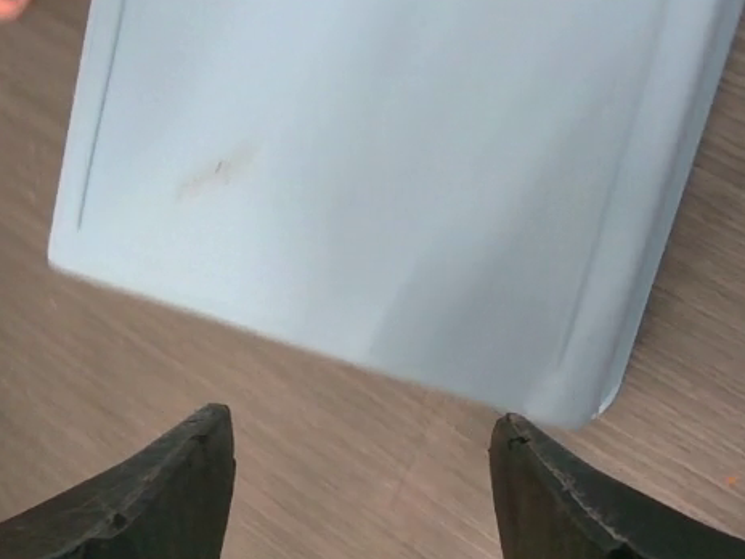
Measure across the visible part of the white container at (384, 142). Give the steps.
True size ~ 19.3 cm
Edges: (91, 14), (680, 196)
Apparent size = sqrt((680 - 91)**2 + (196 - 14)**2) = 616 px
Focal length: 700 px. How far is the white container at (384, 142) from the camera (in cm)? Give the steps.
Distance from the camera = focal length * true size / apparent size = 700 * 19.3 / 616 = 21.9 cm
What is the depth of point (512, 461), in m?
0.128
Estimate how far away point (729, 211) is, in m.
0.247
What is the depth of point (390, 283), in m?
0.206
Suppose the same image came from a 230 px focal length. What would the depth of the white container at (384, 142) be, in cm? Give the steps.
Distance from the camera = focal length * true size / apparent size = 230 * 19.3 / 616 = 7.2 cm
